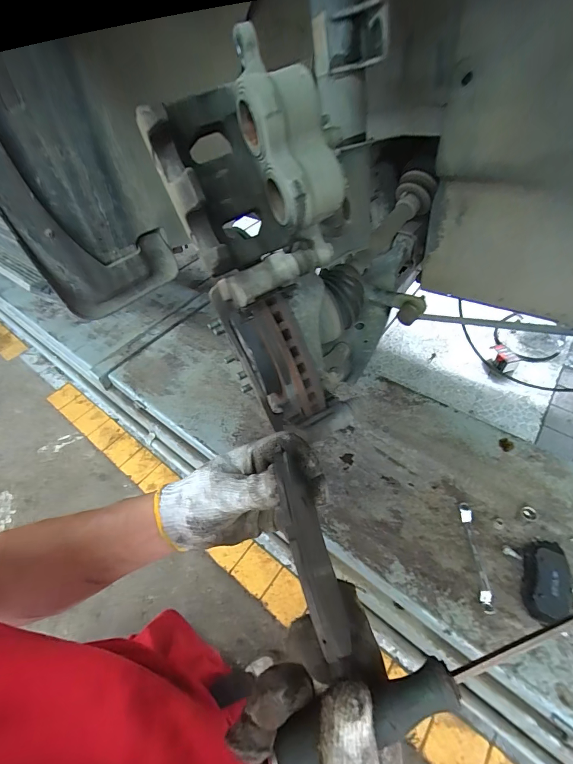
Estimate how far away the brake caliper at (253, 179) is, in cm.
32.2
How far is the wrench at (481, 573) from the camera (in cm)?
66.1
